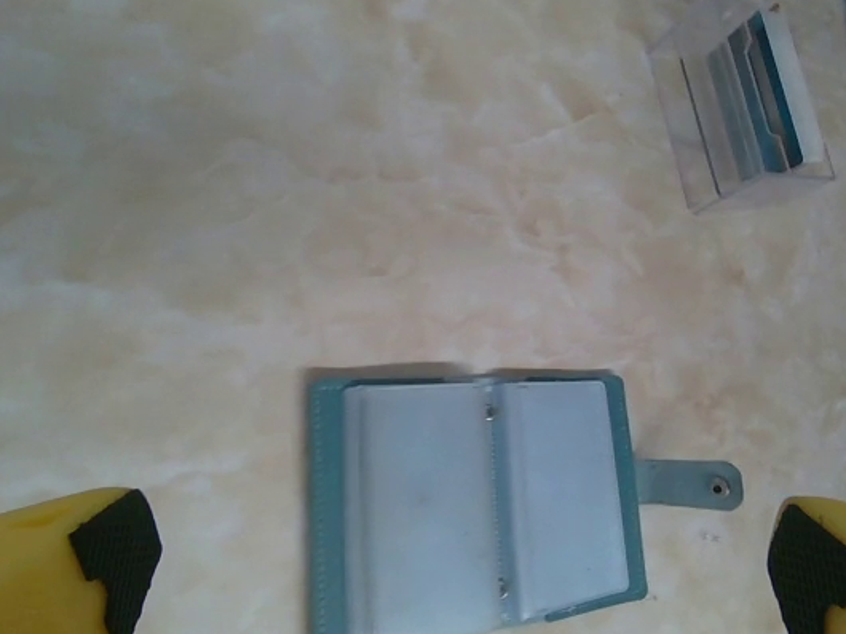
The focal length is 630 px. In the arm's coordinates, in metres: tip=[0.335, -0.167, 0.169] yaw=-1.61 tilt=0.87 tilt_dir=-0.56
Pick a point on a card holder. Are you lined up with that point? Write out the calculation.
Card holder: at (482, 519)
Where the gripper would land, going straight down: (239, 489)
Error right in the image ≈ 0.093 m
Error up in the image ≈ -0.011 m
Image right, in the arm's axes = (cos(yaw), sin(yaw)) = (cos(-1.61), sin(-1.61)) = (-0.039, -0.999)
Image up, in the arm's axes = (-sin(yaw), cos(yaw)) = (0.999, -0.039)
Move = error right × image right + error up × image up = 0.093 × (-0.039, -0.999) + (-0.011) × (0.999, -0.039) = (-0.015, -0.092) m
Target = tip + move = (0.335, -0.167) + (-0.015, -0.092) = (0.320, -0.259) m
Distance to move = √((-0.015)² + (-0.092)²) = 0.093 m
Lined up (within 0.02 m)? 0.093 ≥ 0.02, so no
